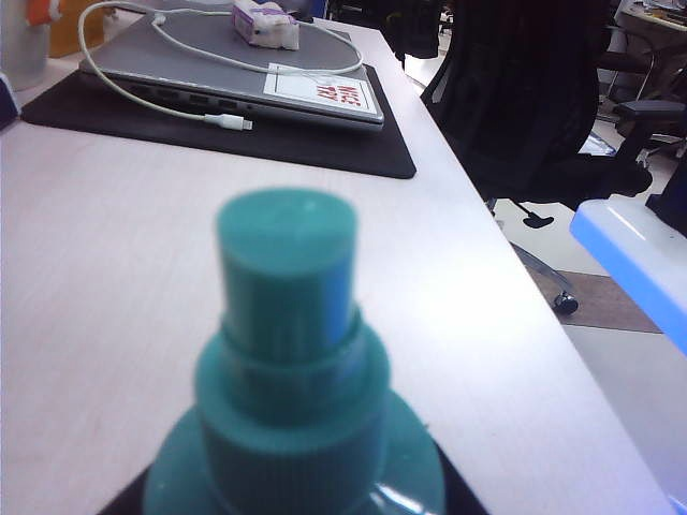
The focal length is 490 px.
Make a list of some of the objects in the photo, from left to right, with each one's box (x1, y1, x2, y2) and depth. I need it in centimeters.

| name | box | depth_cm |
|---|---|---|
| black desk mat | [21, 67, 415, 178] | 33.9 |
| orange box | [48, 0, 104, 57] | 41.9 |
| gray laptop | [92, 14, 383, 131] | 37.1 |
| black office chair | [422, 0, 655, 313] | 88.7 |

